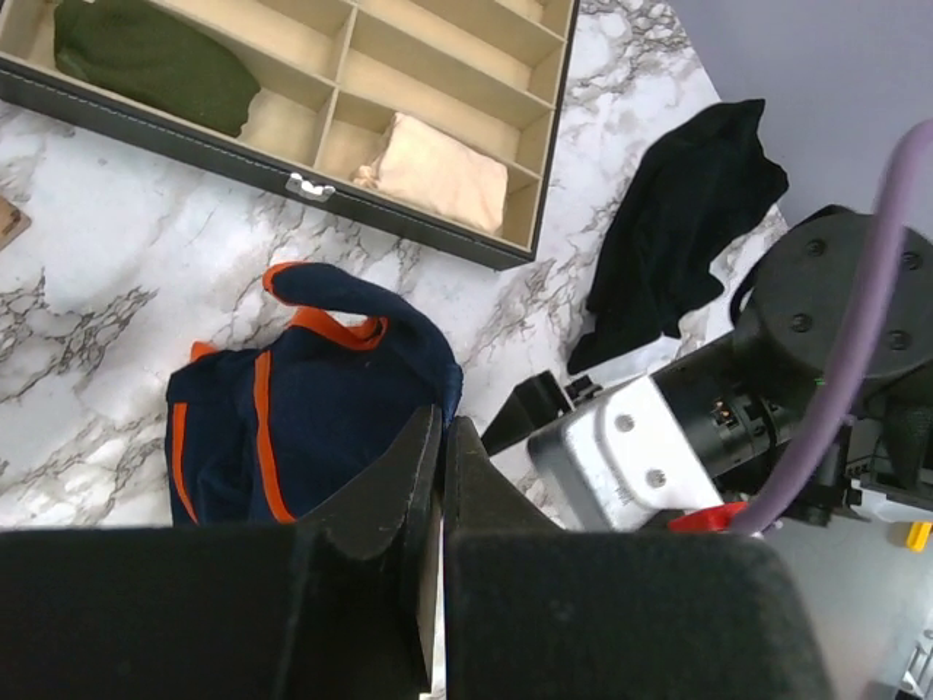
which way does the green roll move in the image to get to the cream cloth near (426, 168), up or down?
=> Down
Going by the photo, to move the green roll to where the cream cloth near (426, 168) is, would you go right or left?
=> Right
